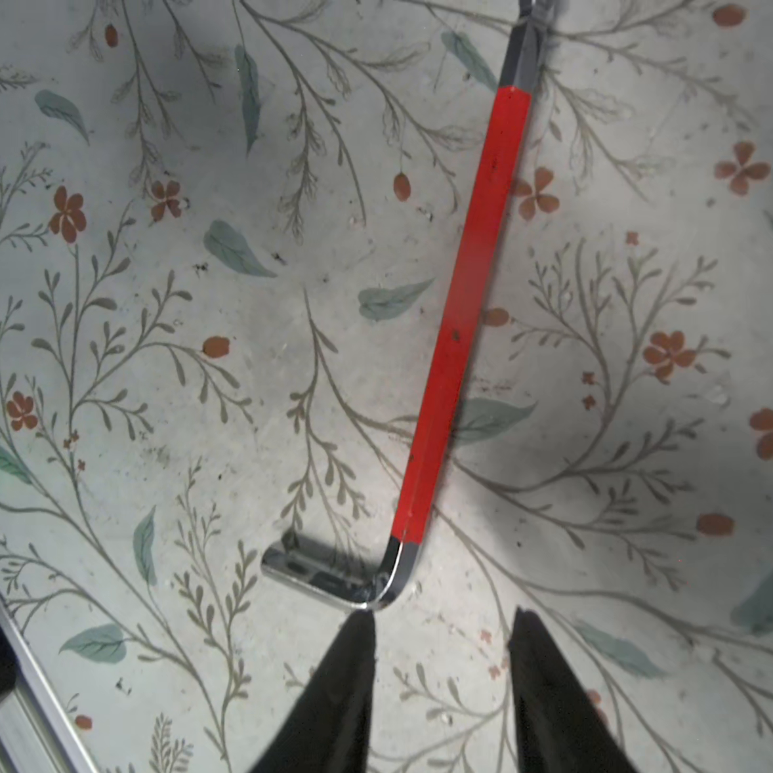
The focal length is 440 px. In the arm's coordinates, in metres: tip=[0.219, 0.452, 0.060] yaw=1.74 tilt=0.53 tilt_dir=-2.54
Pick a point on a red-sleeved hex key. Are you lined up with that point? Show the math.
Red-sleeved hex key: pixel (460, 307)
Spot straight below the gripper: (474, 555)
Error right in the image ~ -0.002 m
Error up in the image ~ 0.071 m
Image right, in the arm's axes = (cos(yaw), sin(yaw)) = (cos(1.74), sin(1.74)) = (-0.168, 0.986)
Image up, in the arm's axes = (-sin(yaw), cos(yaw)) = (-0.986, -0.168)
Move = error right * image right + error up * image up = -0.002 * (-0.168, 0.986) + 0.071 * (-0.986, -0.168) = (-0.070, -0.014) m
Target = tip + move = (0.219, 0.452) + (-0.070, -0.014) = (0.149, 0.438) m
Distance to move = sqrt((-0.070)**2 + (-0.014)**2) = 0.071 m
Lined up (within 0.02 m)? 0.071 >= 0.02, so no
